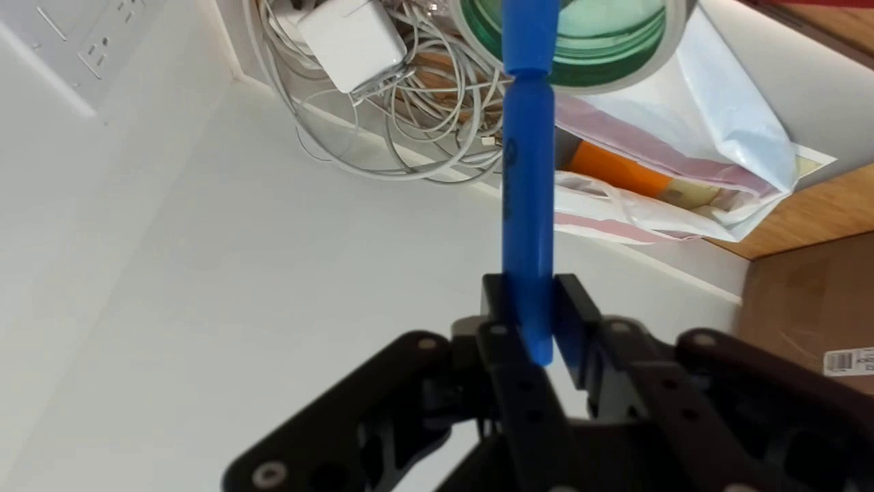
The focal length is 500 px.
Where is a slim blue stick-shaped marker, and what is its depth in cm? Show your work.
Location: (527, 185)
Edge pixels: (503, 182), (554, 183)
Span in the image = √((554 - 503)² + (183 - 182)²) = 51 px
Actual span ≈ 1.6 cm
Depth = focal length · actual span / span in the image = 500 · 1.6 / 51 = 15.7 cm
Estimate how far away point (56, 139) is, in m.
0.370
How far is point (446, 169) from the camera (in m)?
0.513
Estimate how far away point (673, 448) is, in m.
0.079
